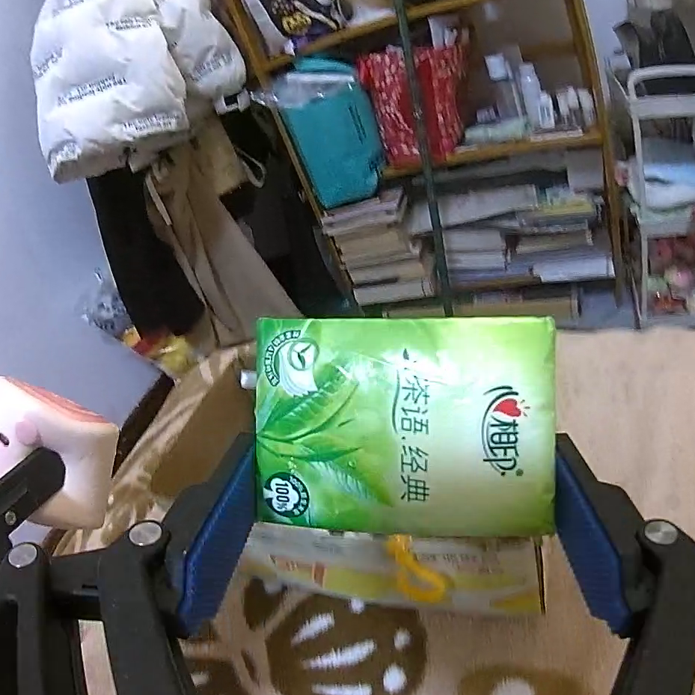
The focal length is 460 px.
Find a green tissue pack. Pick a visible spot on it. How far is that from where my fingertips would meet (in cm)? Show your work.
Where the fingertips would meet: at (407, 447), depth: about 12.9 cm
Green tissue pack: at (387, 426), depth: about 10.0 cm
Forward = object depth - fingertip depth = 10.0 - 12.9 = -2.9 cm
Right of the fingertips: about -0.5 cm
Down from the fingertips: about -1.3 cm
Total distance = sqrt(forward^2 + right^2 + down^2) = sqrt((-2.9)^2 + (-0.5)^2 + (-1.3)^2) = 3.2 cm
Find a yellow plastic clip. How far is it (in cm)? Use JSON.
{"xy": [424, 584], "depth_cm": 21.3}
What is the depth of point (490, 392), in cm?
9.9
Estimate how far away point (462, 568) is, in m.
0.195
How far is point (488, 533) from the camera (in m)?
0.095
